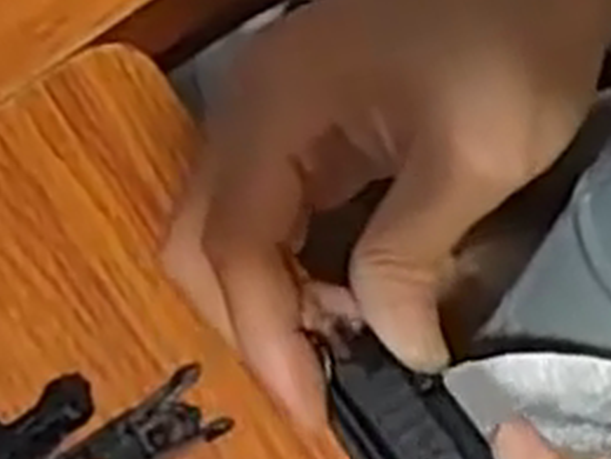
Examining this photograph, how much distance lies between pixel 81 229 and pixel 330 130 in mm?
133

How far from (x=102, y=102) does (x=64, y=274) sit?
0.050 meters

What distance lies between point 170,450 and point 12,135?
103mm

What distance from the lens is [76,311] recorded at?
39.7cm

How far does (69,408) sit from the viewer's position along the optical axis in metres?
0.382

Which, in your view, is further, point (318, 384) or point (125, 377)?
point (125, 377)

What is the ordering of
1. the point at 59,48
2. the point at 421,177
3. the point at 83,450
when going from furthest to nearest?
the point at 59,48 > the point at 83,450 > the point at 421,177

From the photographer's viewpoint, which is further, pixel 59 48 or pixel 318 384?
pixel 59 48

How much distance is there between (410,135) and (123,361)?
13.4 centimetres

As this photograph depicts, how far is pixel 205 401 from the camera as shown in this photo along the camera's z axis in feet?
1.251

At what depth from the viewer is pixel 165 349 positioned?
0.390m

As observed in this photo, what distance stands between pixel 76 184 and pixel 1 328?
0.045 metres

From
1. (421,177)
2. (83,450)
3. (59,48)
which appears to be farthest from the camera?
(59,48)

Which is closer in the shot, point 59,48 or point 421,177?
point 421,177

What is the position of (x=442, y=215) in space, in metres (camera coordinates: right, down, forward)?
(0.029, -0.003, 0.296)

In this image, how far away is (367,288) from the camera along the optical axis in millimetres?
300

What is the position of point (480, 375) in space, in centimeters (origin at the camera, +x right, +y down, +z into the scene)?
(5.5, 4.6, 44.3)

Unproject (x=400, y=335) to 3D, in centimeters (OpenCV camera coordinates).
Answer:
(2.0, 2.2, 29.7)

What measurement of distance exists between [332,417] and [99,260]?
4.85 inches

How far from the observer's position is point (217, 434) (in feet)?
1.228

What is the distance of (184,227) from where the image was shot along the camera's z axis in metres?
0.301

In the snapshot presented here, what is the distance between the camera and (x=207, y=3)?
17.06 inches

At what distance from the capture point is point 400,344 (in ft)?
0.972
